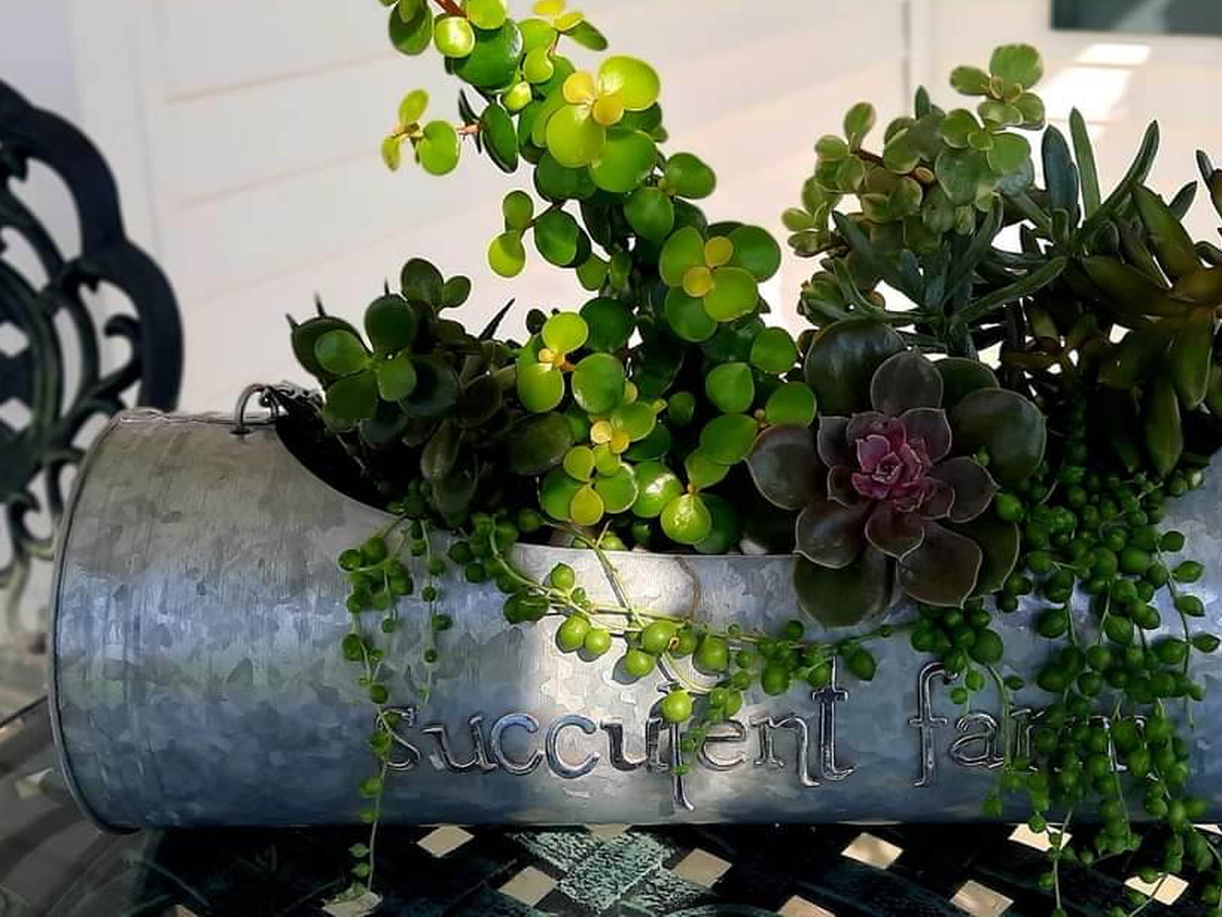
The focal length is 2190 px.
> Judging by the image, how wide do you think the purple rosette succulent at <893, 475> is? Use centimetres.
7.8
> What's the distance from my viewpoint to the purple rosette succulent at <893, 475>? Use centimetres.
62.2
